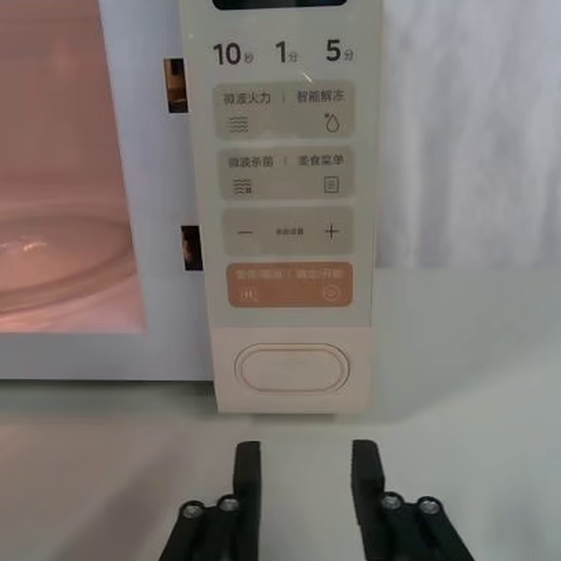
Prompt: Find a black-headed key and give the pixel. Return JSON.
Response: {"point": null}

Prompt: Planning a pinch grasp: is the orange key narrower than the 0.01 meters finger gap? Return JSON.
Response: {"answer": false}

